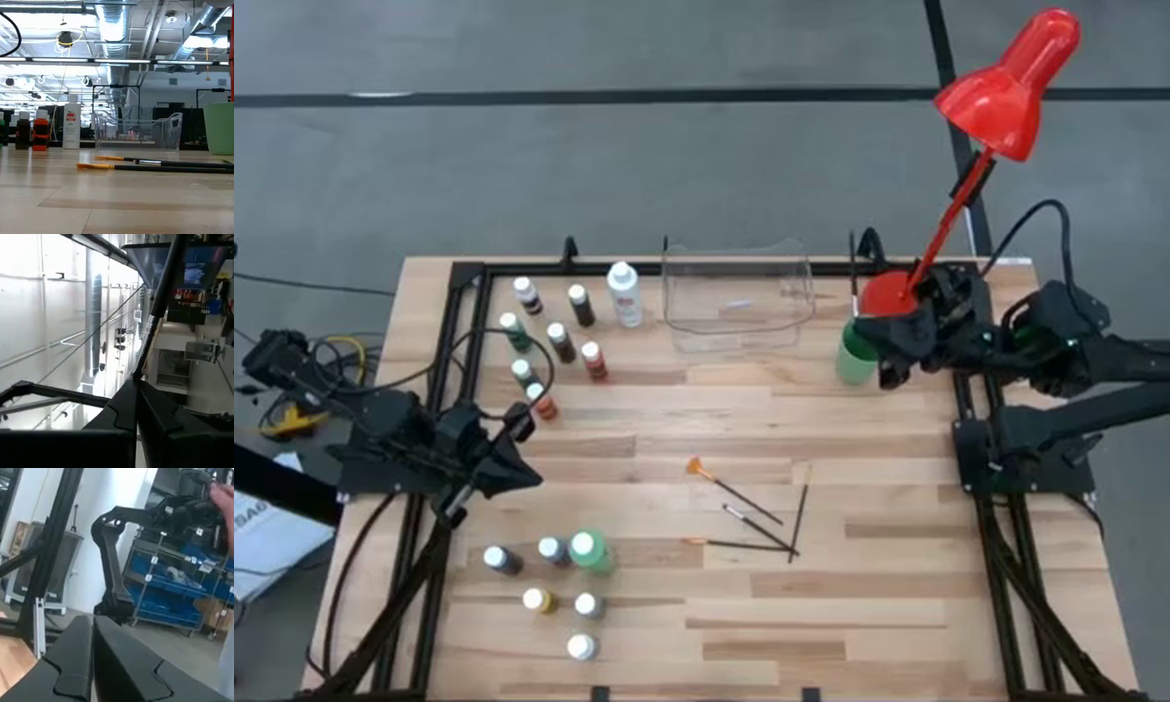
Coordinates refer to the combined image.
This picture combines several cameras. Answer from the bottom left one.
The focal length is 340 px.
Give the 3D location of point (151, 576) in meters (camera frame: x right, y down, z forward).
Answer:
(0.443, -0.116, 4.663)

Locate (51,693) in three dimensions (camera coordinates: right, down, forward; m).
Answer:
(-0.012, 0.019, 0.060)

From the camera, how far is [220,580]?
5.02 m

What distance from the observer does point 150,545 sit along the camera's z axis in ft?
15.31

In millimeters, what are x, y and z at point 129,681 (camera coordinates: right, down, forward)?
(2, 20, 72)

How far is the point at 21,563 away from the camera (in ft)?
2.39

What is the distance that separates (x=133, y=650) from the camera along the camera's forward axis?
0.08 meters

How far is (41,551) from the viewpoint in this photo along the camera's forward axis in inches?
29.86

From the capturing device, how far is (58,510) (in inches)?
29.42

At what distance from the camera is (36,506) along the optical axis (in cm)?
430.0

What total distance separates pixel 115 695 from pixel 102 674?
10 millimetres

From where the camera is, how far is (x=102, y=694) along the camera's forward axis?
0.09 metres

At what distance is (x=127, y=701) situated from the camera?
0.07 m

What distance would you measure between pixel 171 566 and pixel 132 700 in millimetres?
4779
